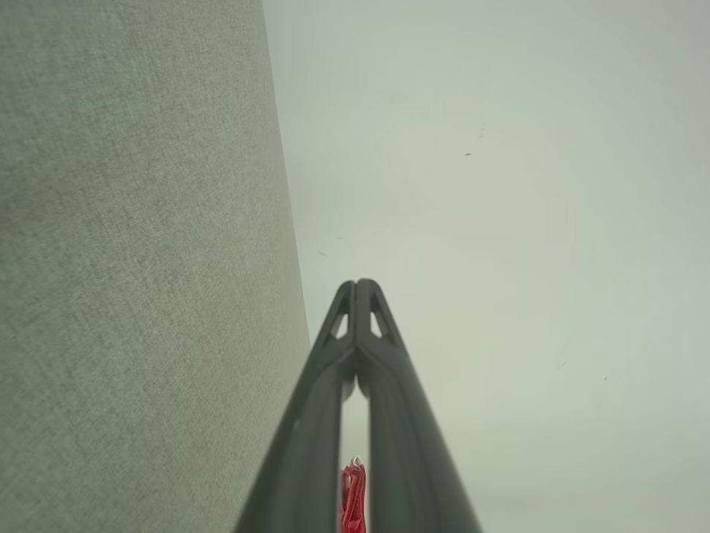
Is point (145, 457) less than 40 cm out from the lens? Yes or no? Yes.
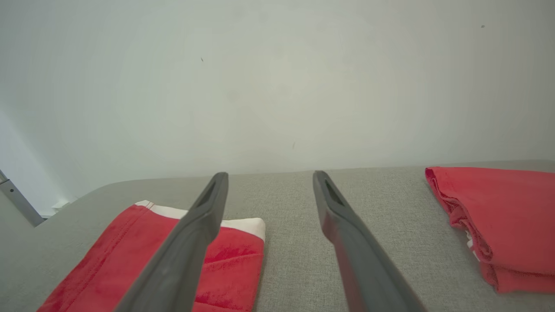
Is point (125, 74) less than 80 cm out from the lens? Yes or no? Yes.
